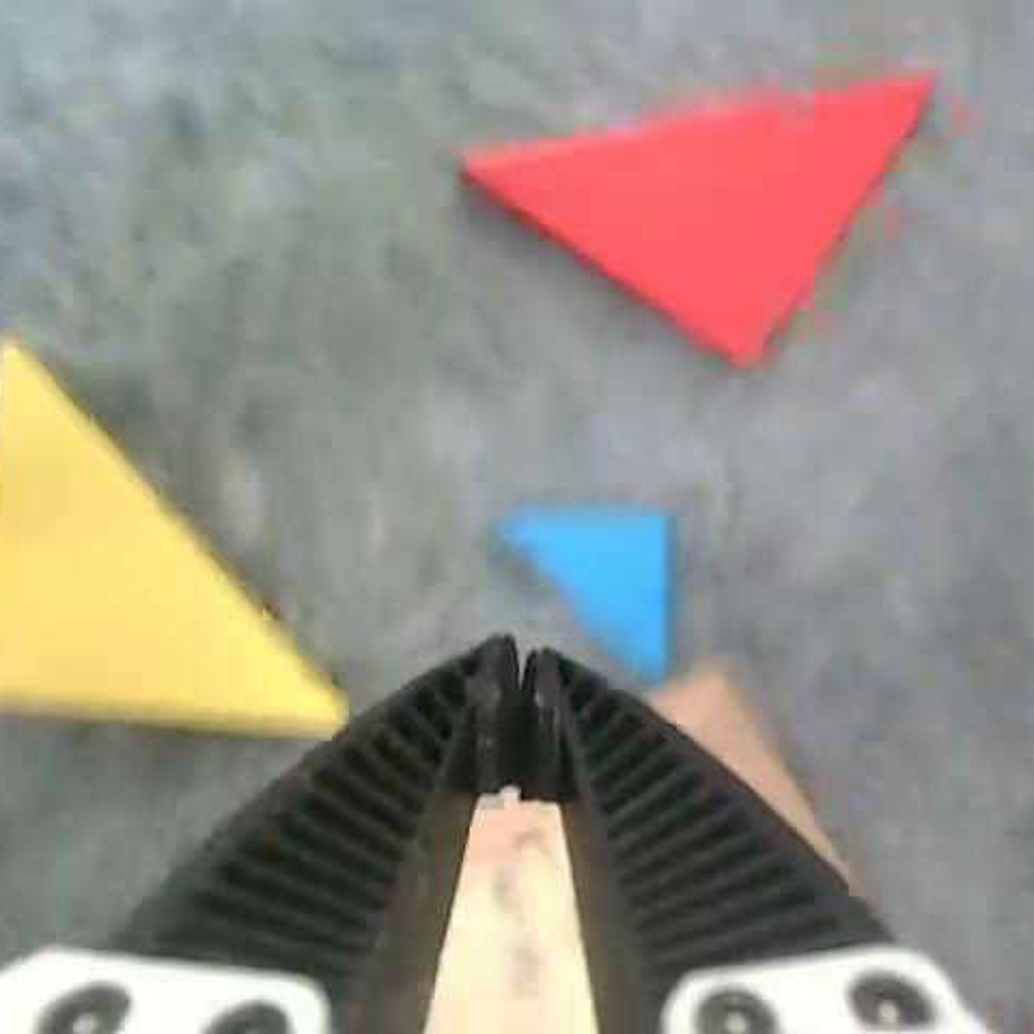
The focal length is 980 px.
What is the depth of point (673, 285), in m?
0.211
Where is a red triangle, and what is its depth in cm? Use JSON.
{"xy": [714, 186], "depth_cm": 21.0}
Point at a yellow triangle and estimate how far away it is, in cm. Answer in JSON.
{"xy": [100, 569], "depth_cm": 19.6}
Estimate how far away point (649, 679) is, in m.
0.221
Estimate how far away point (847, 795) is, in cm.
22.9
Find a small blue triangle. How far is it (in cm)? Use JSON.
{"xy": [606, 569], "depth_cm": 21.7}
